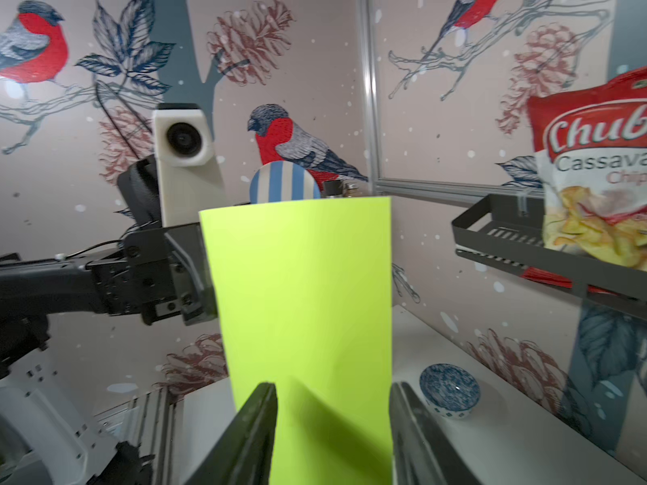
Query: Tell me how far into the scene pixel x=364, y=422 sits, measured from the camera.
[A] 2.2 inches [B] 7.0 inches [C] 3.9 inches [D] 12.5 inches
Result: [C] 3.9 inches
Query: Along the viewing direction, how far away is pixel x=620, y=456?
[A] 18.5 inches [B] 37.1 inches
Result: [A] 18.5 inches
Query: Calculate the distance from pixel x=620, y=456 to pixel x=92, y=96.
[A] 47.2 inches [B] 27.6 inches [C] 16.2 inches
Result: [A] 47.2 inches
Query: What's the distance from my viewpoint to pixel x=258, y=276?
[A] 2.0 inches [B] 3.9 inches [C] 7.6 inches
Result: [B] 3.9 inches
